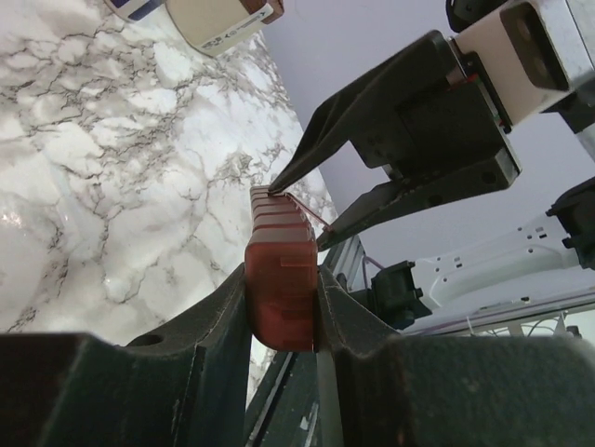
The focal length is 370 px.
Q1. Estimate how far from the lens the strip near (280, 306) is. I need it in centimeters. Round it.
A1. The strip near (280, 306) has a depth from the camera of 12 centimeters.

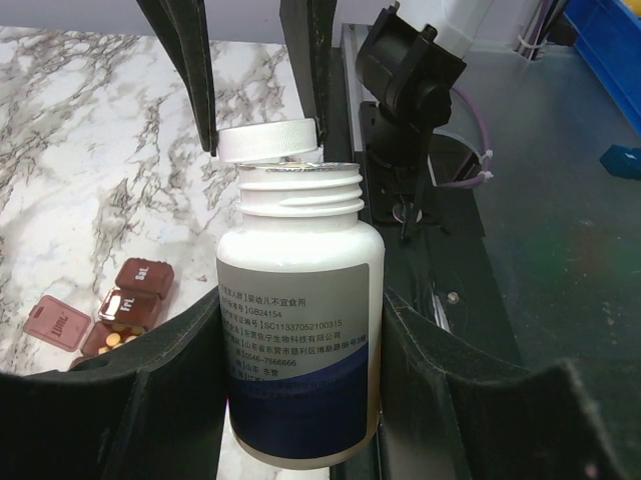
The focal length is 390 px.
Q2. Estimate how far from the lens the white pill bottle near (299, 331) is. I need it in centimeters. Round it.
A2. The white pill bottle near (299, 331) has a depth from the camera of 10 centimeters.

